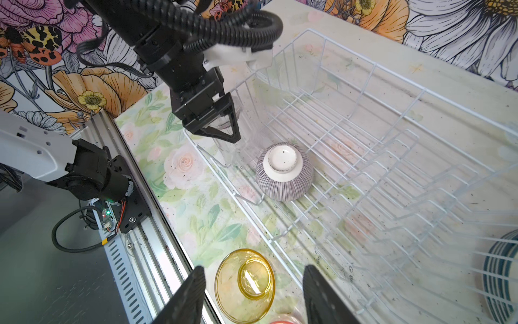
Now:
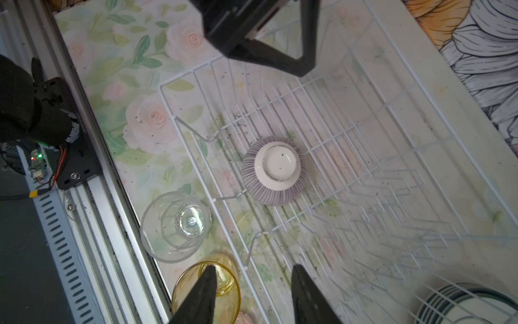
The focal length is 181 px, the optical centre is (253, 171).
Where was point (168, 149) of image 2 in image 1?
[197, 182]
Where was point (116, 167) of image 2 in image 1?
[161, 207]
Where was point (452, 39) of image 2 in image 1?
[407, 31]
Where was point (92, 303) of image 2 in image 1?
out of view
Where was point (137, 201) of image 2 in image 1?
[179, 228]
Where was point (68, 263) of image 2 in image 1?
[130, 294]
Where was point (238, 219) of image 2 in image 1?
[264, 223]
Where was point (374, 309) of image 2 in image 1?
[431, 284]
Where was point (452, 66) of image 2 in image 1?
[419, 50]
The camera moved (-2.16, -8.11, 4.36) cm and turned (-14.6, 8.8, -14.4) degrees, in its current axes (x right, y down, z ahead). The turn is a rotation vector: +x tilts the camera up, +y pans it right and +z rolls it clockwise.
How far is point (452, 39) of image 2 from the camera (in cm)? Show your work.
Same point in image 1: (407, 31)
Lens distortion: small, but non-square pixels can throw off triangulation
Depth ≈ 39.8 cm
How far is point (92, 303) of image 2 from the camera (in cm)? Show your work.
Same point in image 1: out of view, so can't triangulate
Depth ≈ 29.3 cm
